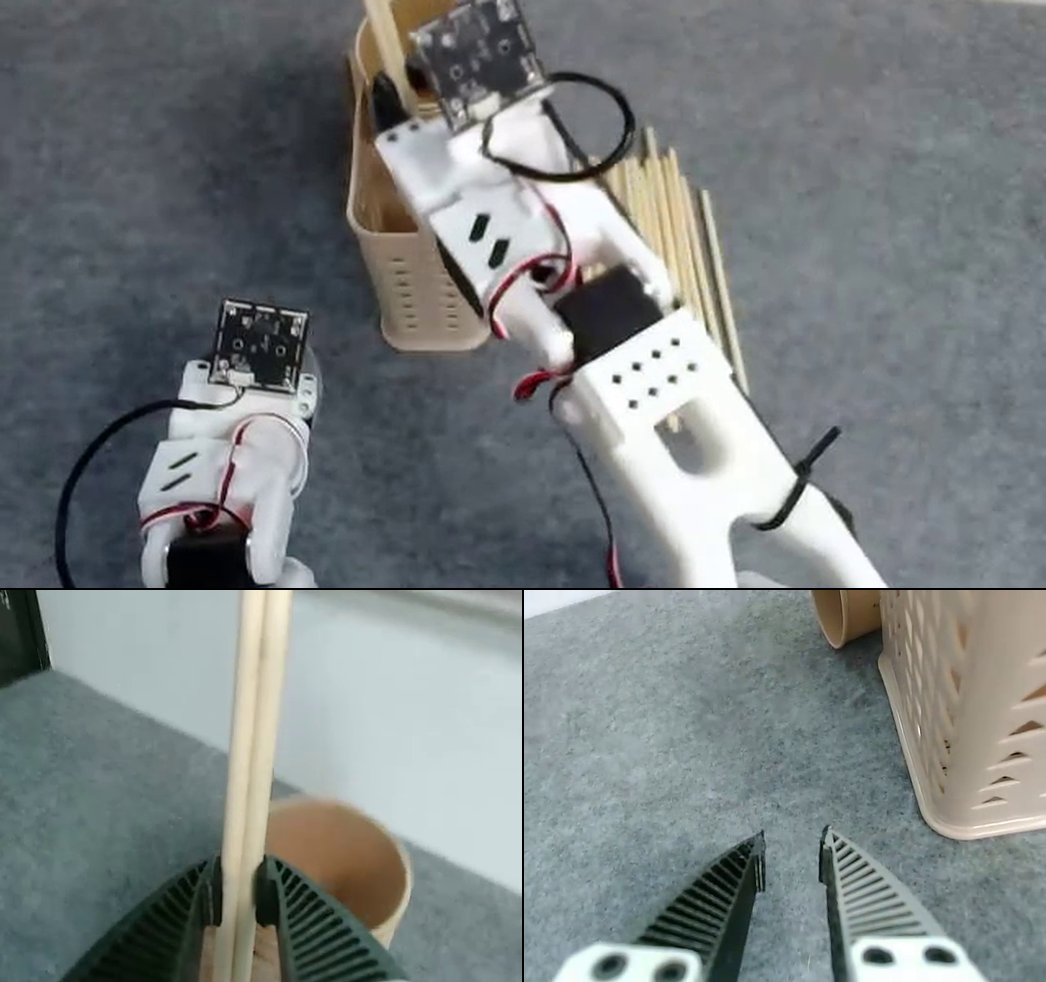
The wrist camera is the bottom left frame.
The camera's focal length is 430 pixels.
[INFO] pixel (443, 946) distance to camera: 0.383 m.
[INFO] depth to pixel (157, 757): 0.566 m.
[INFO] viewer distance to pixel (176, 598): 0.533 m.
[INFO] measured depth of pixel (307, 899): 0.107 m.
